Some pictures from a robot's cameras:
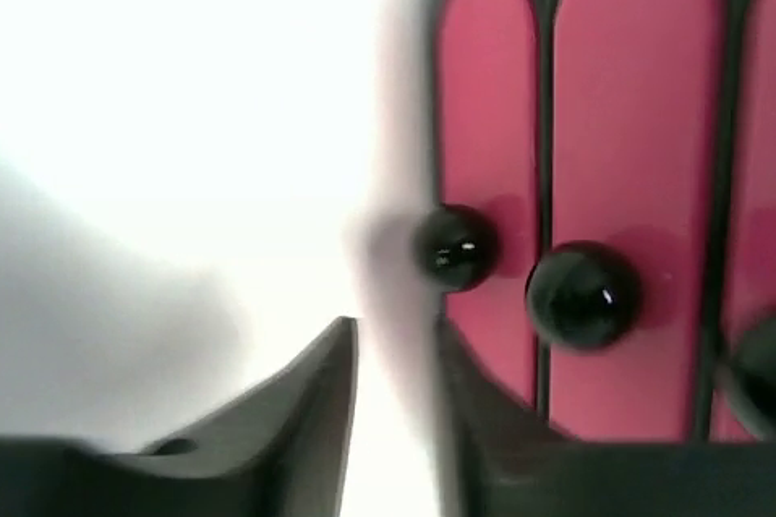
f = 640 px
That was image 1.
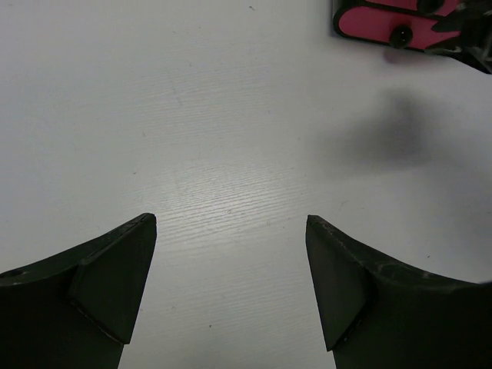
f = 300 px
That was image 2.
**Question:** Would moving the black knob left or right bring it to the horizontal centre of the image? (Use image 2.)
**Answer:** left

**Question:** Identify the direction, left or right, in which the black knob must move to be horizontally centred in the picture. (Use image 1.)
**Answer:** left

